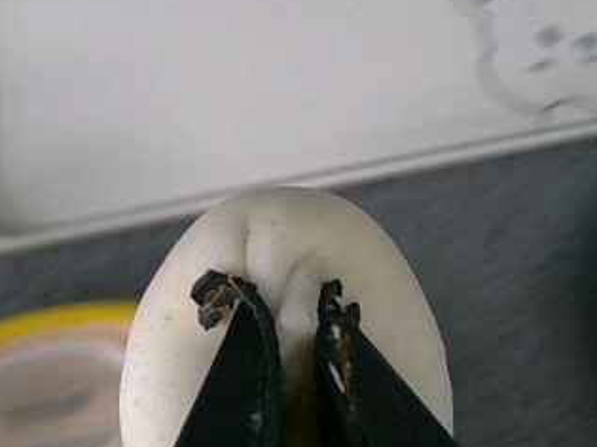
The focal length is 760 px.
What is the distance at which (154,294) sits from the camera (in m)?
0.108

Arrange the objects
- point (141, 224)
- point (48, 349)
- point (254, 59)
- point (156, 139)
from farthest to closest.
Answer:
1. point (254, 59)
2. point (156, 139)
3. point (141, 224)
4. point (48, 349)

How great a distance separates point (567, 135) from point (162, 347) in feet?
0.916

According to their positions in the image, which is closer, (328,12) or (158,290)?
(158,290)

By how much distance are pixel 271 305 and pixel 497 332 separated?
228mm

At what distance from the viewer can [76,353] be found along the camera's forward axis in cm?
24.0

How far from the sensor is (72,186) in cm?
30.9

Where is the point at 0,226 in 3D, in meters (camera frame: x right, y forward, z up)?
(-0.120, 0.295, -0.001)

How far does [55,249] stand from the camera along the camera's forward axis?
11.58 inches

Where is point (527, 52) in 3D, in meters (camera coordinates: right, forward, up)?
(0.107, 0.366, 0.081)

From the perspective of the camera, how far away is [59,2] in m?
0.362

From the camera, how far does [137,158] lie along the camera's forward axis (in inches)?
12.50

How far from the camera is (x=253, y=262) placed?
0.324ft

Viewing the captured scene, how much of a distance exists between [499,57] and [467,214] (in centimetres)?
8.7

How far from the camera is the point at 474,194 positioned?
0.329 m

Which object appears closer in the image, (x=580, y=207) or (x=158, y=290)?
(x=158, y=290)

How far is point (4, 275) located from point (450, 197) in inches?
7.28

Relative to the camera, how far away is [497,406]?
0.293 metres

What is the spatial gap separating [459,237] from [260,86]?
110 mm

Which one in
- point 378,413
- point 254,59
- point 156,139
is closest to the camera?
point 378,413

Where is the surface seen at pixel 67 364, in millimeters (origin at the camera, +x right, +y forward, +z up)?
(-75, 241, -46)

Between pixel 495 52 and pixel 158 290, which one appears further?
pixel 495 52
